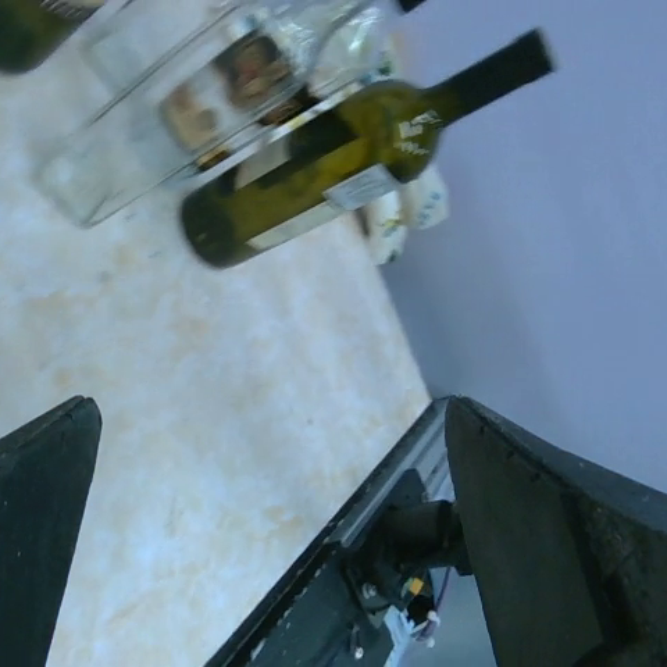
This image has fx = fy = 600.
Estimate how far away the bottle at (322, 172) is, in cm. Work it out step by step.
Actual span ~ 28.9 cm
Edges: (194, 250), (542, 41)
Apparent span = sqrt((542 - 194)**2 + (250 - 41)**2) = 406 px
Distance = focal length * actual span / apparent span = 600 * 28.9 / 406 = 42.7 cm
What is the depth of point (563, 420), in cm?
80.4
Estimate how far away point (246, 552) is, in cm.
45.1
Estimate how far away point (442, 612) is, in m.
0.65
